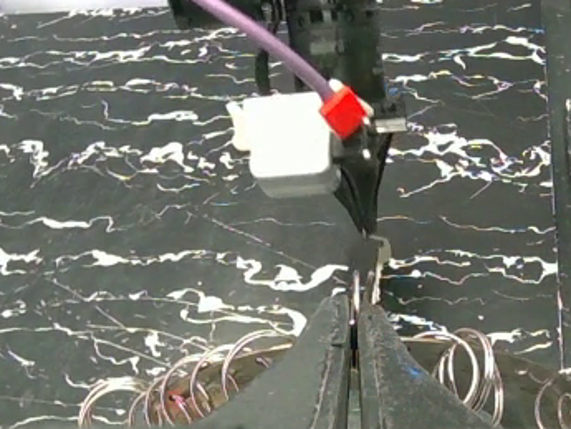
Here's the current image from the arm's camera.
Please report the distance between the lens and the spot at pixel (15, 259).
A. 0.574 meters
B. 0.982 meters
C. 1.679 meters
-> A
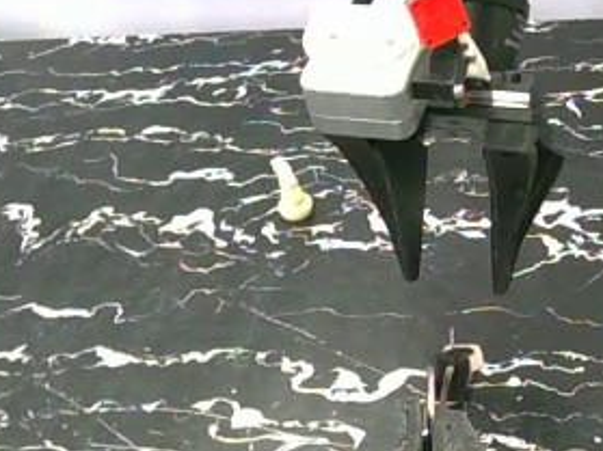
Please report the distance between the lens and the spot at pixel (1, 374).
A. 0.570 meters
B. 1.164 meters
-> A
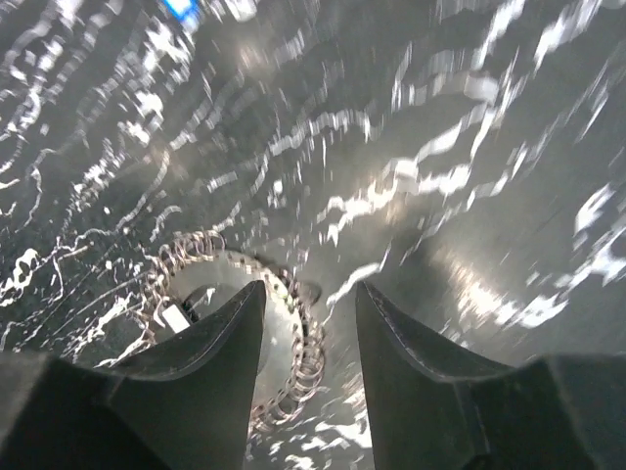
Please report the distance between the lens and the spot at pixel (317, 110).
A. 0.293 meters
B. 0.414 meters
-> A
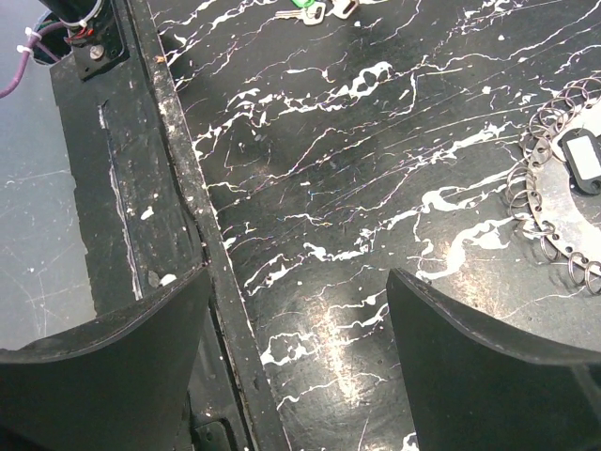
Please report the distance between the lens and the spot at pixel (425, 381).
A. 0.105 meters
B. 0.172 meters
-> A
